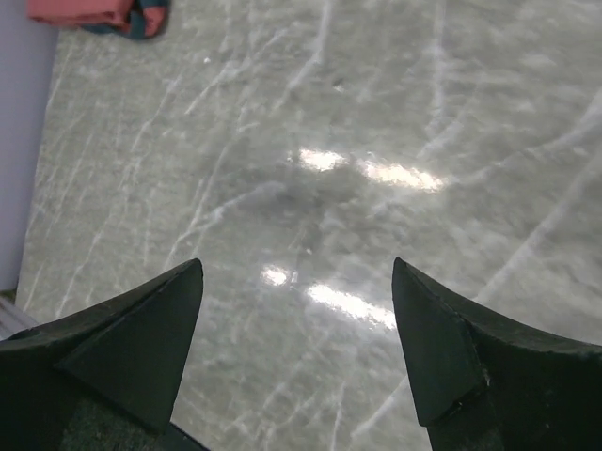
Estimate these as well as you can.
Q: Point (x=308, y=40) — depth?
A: Approx. 365 mm.
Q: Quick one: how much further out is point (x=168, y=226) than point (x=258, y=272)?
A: Approx. 62 mm.
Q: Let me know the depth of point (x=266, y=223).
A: Approx. 384 mm.
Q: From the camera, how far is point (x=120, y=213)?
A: Approx. 493 mm.
